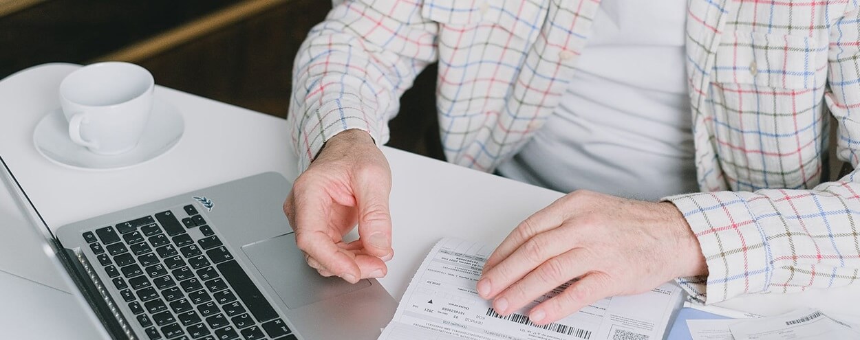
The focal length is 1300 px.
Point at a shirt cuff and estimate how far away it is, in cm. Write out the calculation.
Position in the image: (726, 244)
Endpoints: (715, 192), (737, 295)
Span in pixels = √((737 − 715)² + (295 − 192)²) = 105 px
Physical span ≈ 9.2 cm
Distance = focal length × physical span / span in pixels = 1300 × 9.2 / 105 = 113.9 cm
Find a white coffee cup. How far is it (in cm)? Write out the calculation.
Position in the image: (107, 106)
Endpoints: (76, 143), (140, 66)
Span in pixels = √((140 − 76)² + (143 − 66)²) = 100 px
Physical span ≈ 10.0 cm
Distance = focal length × physical span / span in pixels = 1300 × 10.0 / 100 = 130.0 cm
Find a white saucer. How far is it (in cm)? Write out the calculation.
Position in the image: (88, 160)
Endpoints: (36, 148), (184, 130)
Span in pixels = √((184 − 36)² + (148 − 130)²) = 149 px
Physical span ≈ 15.3 cm
Distance = focal length × physical span / span in pixels = 1300 × 15.3 / 149 = 133.5 cm
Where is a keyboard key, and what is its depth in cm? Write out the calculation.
Position in the image: (247, 291)
Endpoints: (223, 263), (270, 319)
Span in pixels = √((270 − 223)² + (319 − 263)²) = 73 px
Physical span ≈ 6.3 cm
Distance = focal length × physical span / span in pixels = 1300 × 6.3 / 73 = 112.2 cm
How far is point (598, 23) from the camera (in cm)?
142.5
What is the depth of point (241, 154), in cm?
132.3
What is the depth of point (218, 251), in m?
1.167
